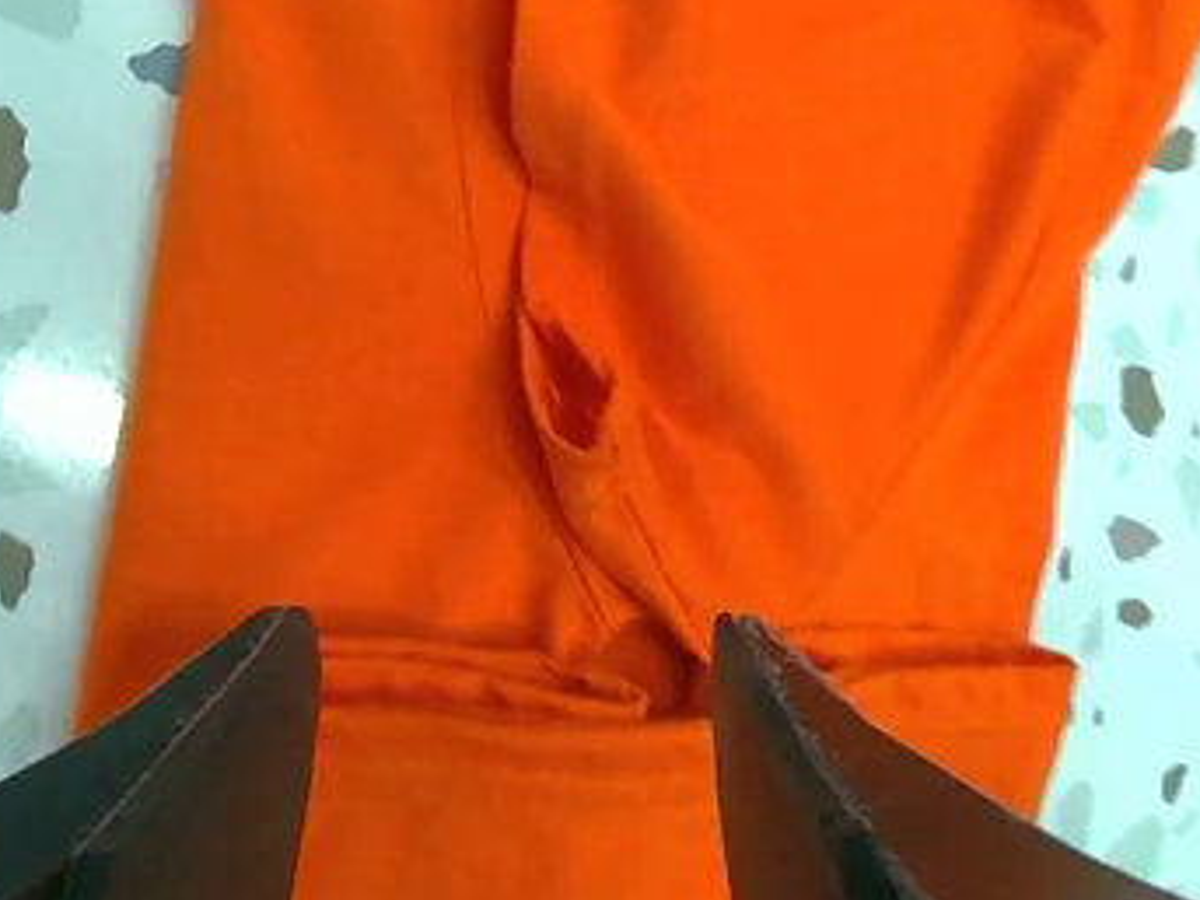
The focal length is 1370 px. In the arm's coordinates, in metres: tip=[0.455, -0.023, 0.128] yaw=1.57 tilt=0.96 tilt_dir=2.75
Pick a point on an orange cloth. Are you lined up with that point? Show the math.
Orange cloth: pixel (697, 26)
Spot straight below the gripper: (240, 558)
Gap right in the picture: about 0.080 m
Gap up in the picture: about 0.101 m
Picture right, in the arm's axes = (cos(yaw), sin(yaw)) = (cos(1.57), sin(1.57)) = (0.001, 1.000)
Picture up, in the arm's axes = (-sin(yaw), cos(yaw)) = (-1.000, 0.001)
Move = gap right * picture right + gap up * picture up = 0.080 * (0.001, 1.000) + 0.101 * (-1.000, 0.001) = (-0.101, 0.080) m
Target = tip + move = (0.455, -0.023) + (-0.101, 0.080) = (0.354, 0.057) m
Length of the move = sqrt((-0.101)^2 + 0.080^2) = 0.129 m
Lined up (within 0.02 m)? 0.129 >= 0.02, so no
